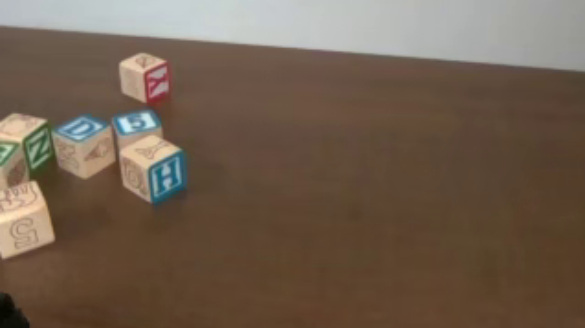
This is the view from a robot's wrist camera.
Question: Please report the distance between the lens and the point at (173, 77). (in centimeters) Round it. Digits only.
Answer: 56

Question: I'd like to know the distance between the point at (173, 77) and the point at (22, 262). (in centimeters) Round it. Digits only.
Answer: 25

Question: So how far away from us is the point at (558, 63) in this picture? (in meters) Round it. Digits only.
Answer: 0.60

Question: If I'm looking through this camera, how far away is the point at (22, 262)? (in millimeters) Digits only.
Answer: 354

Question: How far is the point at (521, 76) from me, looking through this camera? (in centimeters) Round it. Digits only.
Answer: 58

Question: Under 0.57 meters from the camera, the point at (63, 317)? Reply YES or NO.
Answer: YES

